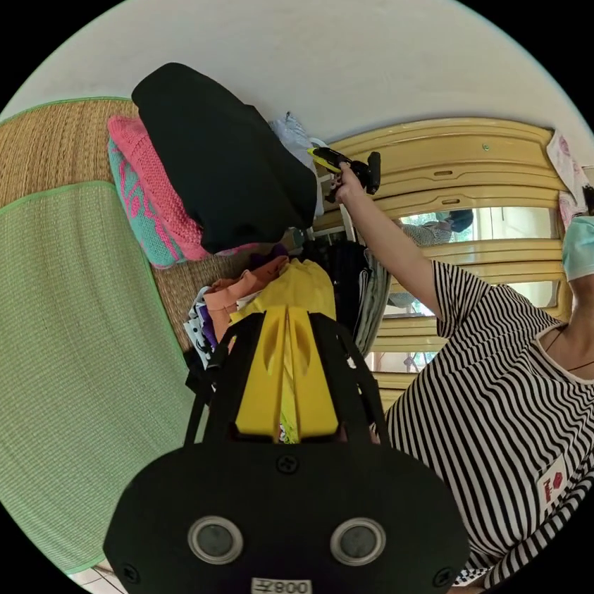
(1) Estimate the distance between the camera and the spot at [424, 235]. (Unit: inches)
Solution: 32.5 inches
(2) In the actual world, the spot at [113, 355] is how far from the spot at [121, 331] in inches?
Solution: 1.6 inches
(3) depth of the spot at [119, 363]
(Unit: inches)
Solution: 8.6 inches
